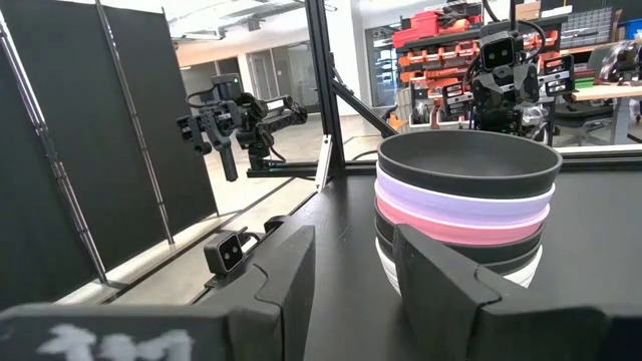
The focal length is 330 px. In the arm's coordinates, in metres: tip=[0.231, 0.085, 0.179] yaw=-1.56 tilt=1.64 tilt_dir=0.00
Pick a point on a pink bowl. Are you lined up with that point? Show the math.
Pink bowl: at (444, 231)
Spot straight below the gripper: below the image
Error right in the image ≈ 0.071 m
Error up in the image ≈ 0.125 m
Image right, in the arm's axes = (cos(yaw), sin(yaw)) = (cos(-1.56), sin(-1.56)) = (0.011, -1.000)
Image up, in the arm's axes = (-sin(yaw), cos(yaw)) = (1.000, 0.011)
Move = error right × image right + error up × image up = 0.071 × (0.011, -1.000) + 0.125 × (1.000, 0.011) = (0.126, -0.070) m
Target = tip + move = (0.231, 0.085) + (0.126, -0.070) = (0.357, 0.015) m
Length of the move = √(0.126² + (-0.070)²) = 0.144 m
Lined up (within 0.02 m)? 0.144 ≥ 0.02, so no
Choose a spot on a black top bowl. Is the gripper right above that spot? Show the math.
Black top bowl: at (468, 163)
Spot straight below the gripper: below the image
Error right in the image ≈ 0.134 m
Error up in the image ≈ 0.230 m
Image right, in the arm's axes = (cos(yaw), sin(yaw)) = (cos(-1.56), sin(-1.56)) = (0.011, -1.000)
Image up, in the arm's axes = (-sin(yaw), cos(yaw)) = (1.000, 0.011)
Move = error right × image right + error up × image up = 0.134 × (0.011, -1.000) + 0.230 × (1.000, 0.011) = (0.231, -0.131) m
Target = tip + move = (0.231, 0.085) + (0.231, -0.131) = (0.462, -0.046) m
Length of the move = √(0.231² + (-0.131)²) = 0.266 m
Lined up (within 0.02 m)? 0.266 ≥ 0.02, so no
